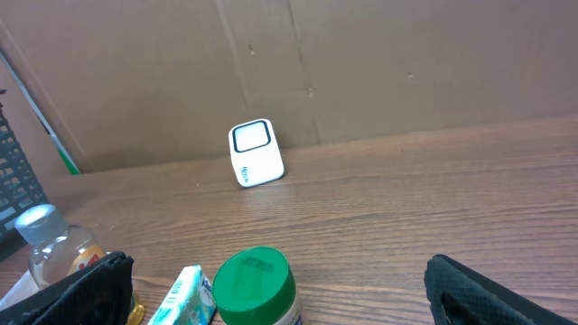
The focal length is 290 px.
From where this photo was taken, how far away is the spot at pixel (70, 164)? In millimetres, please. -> 992
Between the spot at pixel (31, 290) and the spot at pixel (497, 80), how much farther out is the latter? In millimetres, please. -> 142
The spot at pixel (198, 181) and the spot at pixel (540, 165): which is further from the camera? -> spot at pixel (198, 181)
